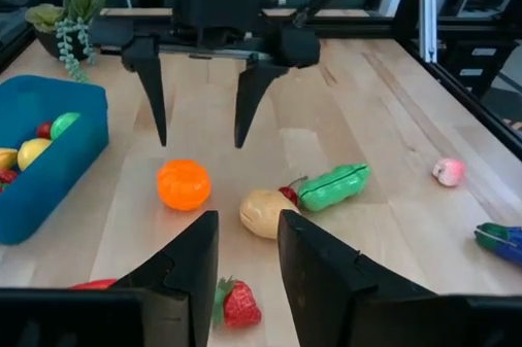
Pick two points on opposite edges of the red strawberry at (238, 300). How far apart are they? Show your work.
Actual size ≈ 3.1 cm
Edge pixels: (236, 327), (240, 281)
Size in the image = sqrt((240 - 236)^2 + (327 - 281)^2) = 46 px
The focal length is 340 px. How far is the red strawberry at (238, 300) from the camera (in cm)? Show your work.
Depth = focal length * actual size / size in the image = 340 * 3.1 / 46 = 22.9 cm
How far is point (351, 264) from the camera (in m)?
0.068
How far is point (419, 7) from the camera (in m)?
0.601
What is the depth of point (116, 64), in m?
0.567
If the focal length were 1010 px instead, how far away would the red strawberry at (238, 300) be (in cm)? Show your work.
Depth = focal length * actual size / size in the image = 1010 * 3.1 / 46 = 68.1 cm
